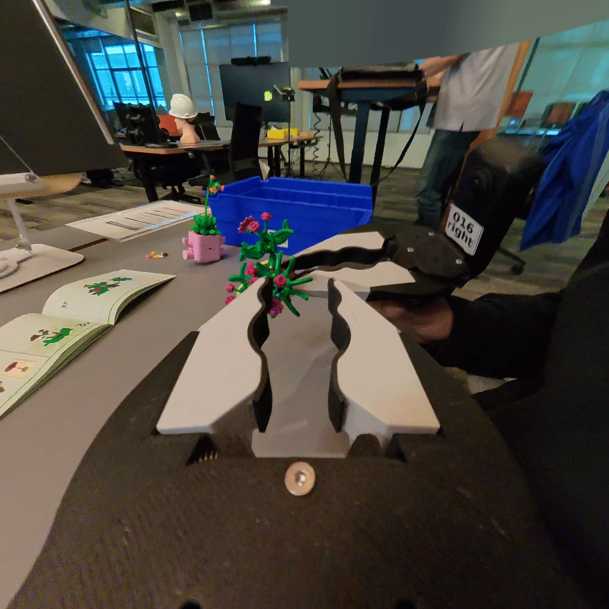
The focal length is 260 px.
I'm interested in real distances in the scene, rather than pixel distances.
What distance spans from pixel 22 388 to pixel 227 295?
0.728 ft

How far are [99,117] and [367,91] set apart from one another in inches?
56.10

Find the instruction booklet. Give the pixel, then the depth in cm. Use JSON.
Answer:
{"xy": [66, 323], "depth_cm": 29.7}

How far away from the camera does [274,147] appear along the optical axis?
3.981m

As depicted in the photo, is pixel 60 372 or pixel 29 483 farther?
pixel 60 372

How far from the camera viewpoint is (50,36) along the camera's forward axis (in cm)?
37.0

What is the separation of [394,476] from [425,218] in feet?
7.012

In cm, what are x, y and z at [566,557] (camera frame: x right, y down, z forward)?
(12.7, 12.3, 12.4)

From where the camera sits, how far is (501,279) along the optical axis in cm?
182.0

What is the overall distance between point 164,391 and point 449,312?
0.835 ft

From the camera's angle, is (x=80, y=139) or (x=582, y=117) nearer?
(x=80, y=139)

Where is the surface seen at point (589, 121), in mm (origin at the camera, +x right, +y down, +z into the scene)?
(1456, -934, 1306)

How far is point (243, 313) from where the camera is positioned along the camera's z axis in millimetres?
103

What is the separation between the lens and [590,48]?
4.053 m

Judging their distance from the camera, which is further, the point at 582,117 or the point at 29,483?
the point at 582,117

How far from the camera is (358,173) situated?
64.42 inches

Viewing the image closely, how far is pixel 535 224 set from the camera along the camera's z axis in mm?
1573

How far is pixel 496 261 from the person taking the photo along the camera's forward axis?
2.054 m
